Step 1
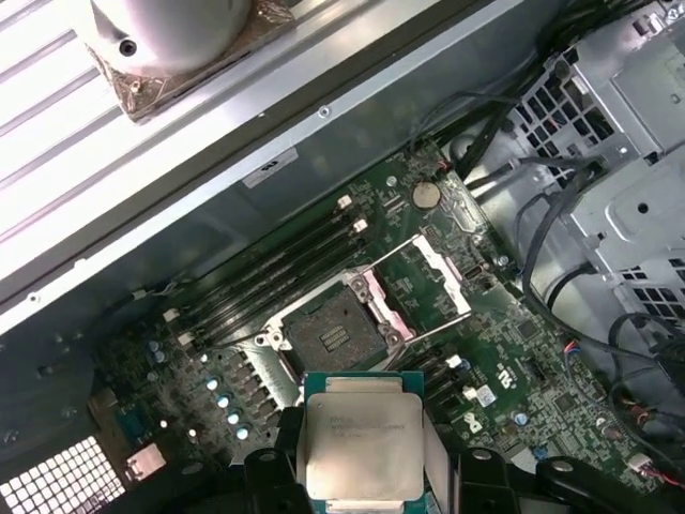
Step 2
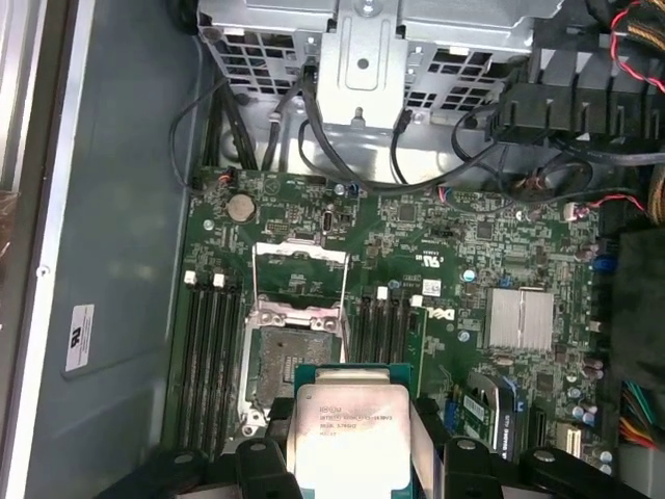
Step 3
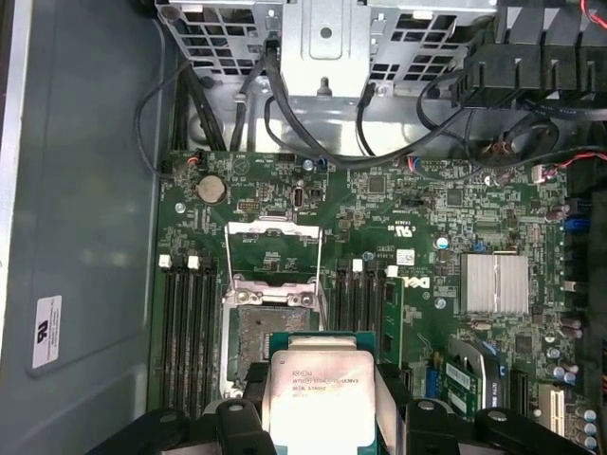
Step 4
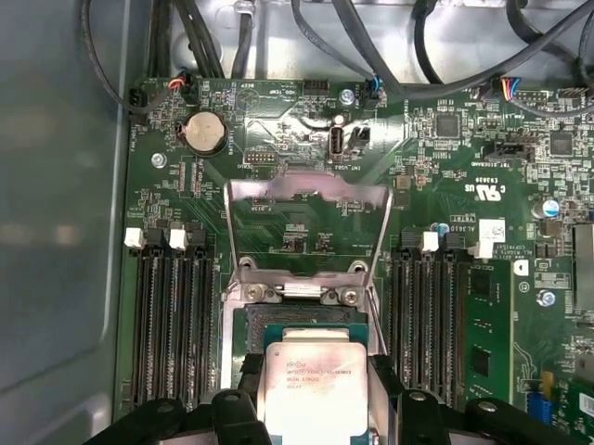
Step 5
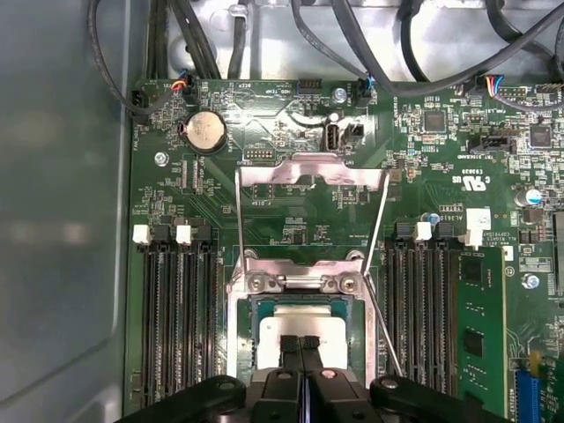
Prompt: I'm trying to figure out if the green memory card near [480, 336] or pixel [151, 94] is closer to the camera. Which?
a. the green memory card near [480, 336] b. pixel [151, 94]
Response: a.

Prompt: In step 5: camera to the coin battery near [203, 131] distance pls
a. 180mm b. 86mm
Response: a.

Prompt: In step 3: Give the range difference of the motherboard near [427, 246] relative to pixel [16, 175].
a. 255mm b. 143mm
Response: b.

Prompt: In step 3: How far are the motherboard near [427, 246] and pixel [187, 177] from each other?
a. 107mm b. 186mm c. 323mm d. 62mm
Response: b.

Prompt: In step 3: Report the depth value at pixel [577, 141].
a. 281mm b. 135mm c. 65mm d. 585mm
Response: a.

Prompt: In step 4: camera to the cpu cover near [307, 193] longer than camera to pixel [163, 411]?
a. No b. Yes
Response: b.

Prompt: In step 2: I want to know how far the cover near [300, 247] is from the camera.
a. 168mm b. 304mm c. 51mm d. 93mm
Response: b.

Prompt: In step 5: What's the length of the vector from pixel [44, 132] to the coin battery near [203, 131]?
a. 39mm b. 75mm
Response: b.

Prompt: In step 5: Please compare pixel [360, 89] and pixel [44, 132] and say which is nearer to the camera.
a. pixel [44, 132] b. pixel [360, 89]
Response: a.

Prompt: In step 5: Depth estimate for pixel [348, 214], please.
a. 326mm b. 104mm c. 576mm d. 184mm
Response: d.

